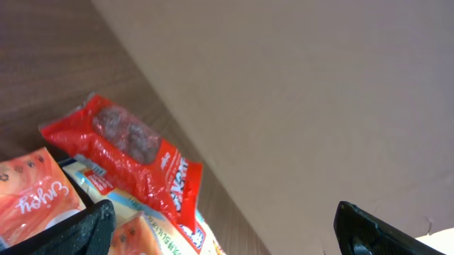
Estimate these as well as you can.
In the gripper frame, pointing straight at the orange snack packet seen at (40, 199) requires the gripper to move down.
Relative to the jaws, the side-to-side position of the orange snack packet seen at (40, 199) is 122 mm left.
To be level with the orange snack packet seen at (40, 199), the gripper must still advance 45 mm.
